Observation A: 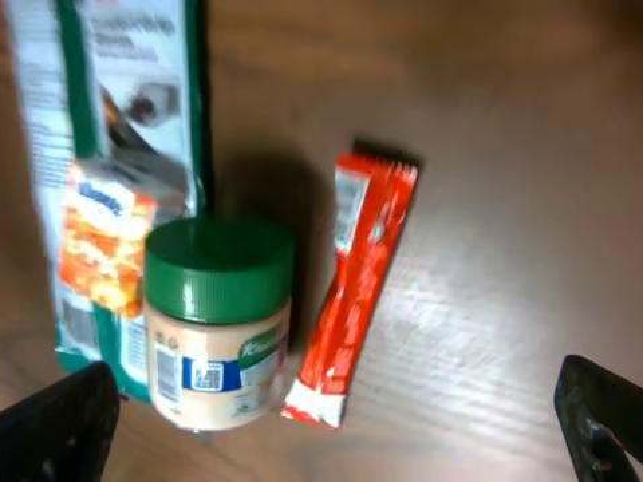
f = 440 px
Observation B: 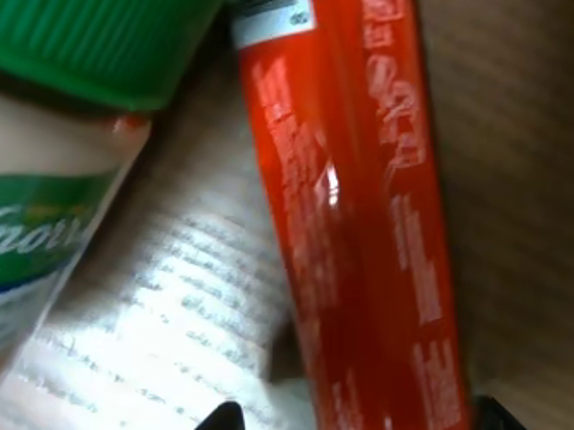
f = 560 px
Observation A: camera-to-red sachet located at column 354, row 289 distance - 195 mm.
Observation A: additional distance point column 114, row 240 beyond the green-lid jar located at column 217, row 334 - 40 mm.
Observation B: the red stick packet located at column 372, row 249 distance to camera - 91 mm.
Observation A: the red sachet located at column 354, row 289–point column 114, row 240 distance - 121 mm.
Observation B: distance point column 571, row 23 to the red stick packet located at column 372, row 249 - 51 mm.
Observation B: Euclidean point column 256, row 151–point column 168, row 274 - 30 mm.
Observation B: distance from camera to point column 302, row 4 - 88 mm.
